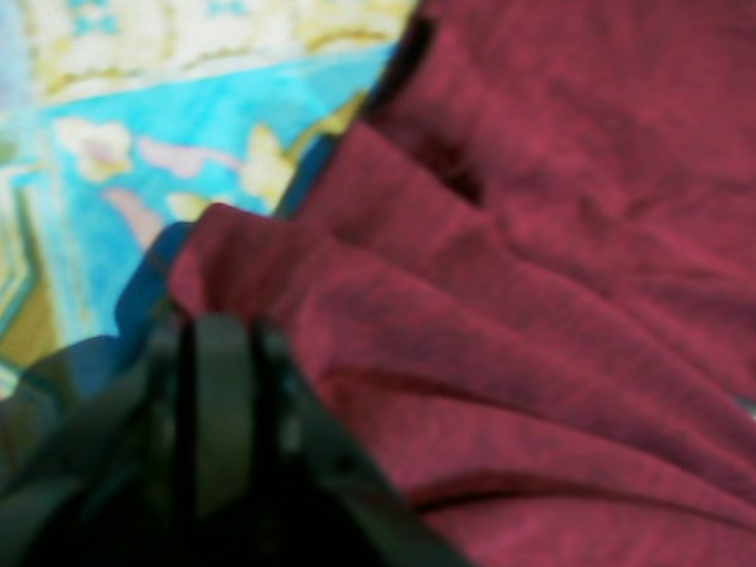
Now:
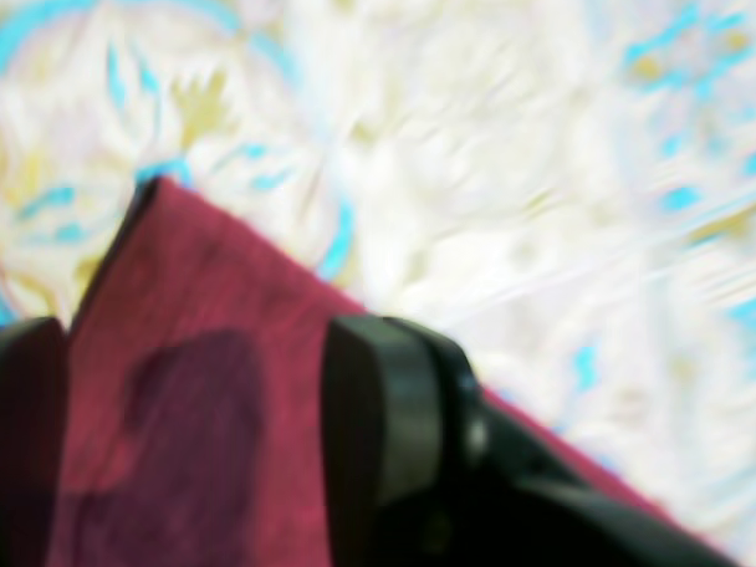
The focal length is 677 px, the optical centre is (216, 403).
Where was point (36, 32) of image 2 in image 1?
out of view
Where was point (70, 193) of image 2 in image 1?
out of view
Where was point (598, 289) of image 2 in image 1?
out of view
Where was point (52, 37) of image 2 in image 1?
out of view
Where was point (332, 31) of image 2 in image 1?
out of view
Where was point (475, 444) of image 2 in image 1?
on the gripper
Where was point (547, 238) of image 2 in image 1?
out of view
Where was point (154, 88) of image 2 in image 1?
out of view
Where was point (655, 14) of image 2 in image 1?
out of view
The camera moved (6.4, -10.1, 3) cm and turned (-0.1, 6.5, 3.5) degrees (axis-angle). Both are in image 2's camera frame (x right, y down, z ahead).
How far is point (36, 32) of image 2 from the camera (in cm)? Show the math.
Match in image 1: out of view, so can't triangulate
Depth by eye ≈ 13.2 cm
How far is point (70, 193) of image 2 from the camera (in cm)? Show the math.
Match in image 1: out of view, so can't triangulate
Depth by eye ≈ 13.4 cm
